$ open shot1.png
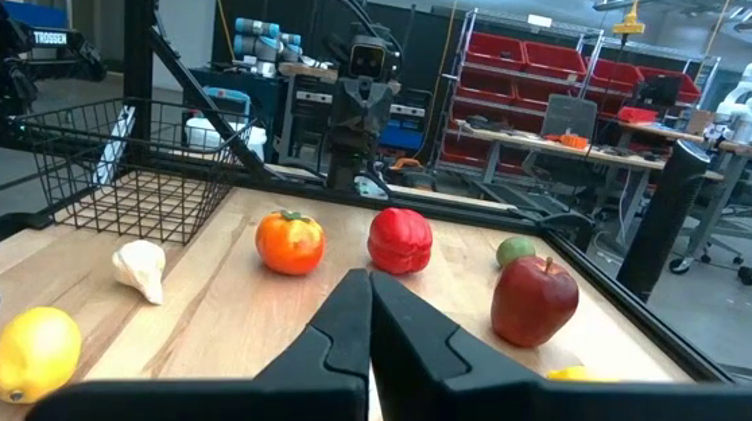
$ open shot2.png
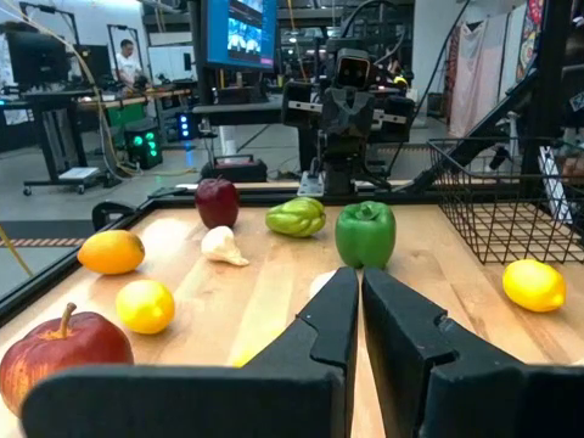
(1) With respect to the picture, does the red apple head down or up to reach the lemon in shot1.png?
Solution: down
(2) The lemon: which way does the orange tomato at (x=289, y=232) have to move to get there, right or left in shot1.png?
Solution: left
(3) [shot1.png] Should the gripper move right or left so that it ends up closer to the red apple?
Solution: right
